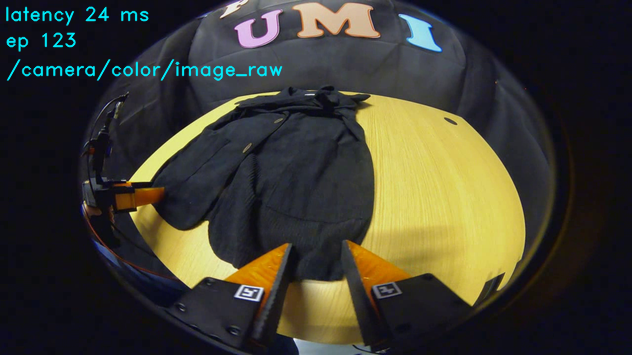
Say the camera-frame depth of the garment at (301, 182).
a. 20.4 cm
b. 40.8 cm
a
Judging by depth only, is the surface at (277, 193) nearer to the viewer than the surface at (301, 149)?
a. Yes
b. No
a
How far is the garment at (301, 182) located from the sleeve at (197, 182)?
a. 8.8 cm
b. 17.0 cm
b
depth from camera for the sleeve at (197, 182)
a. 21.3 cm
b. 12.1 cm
a
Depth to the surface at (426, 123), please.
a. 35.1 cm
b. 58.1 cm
a
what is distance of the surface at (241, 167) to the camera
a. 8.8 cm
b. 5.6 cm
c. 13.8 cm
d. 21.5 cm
d
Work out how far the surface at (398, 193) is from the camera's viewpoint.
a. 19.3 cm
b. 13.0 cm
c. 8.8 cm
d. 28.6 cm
a
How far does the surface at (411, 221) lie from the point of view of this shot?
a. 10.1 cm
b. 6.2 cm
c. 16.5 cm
c
